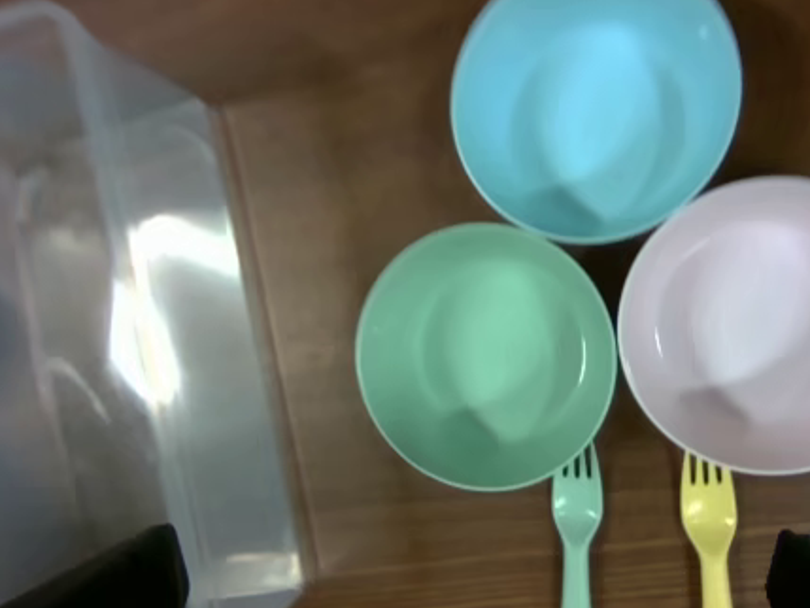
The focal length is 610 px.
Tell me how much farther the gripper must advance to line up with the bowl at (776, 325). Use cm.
The forward distance from the fingertips along the gripper's axis to the bowl at (776, 325) is 19.3 centimetres.

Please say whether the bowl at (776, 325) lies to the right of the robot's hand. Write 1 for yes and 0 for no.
1

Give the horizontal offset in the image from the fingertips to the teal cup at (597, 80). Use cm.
Lining my fingers up with the teal cup at (597, 80) takes a sideways move of 5.0 centimetres right.

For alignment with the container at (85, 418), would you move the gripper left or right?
The container at (85, 418) lies to the gripper's left.

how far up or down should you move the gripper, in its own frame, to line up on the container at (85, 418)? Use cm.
For the arm to point straight at the container at (85, 418), its up/down shift in the tool frame is 14.2 centimetres down.

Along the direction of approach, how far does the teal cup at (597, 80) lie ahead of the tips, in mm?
In the pointing direction, the distance still to close between the jaws and the teal cup at (597, 80) is 255 millimetres.

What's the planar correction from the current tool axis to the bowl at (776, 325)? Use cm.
The sideways and vertical offset from the gripper's axis to the bowl at (776, 325) is 13.3 centimetres right and 4.6 centimetres down.

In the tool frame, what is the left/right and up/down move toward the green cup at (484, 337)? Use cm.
Aligning the claw with the green cup at (484, 337) in gripper coordinates takes 0.6 centimetres left and 6.5 centimetres down.

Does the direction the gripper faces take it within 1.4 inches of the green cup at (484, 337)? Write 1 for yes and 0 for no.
0

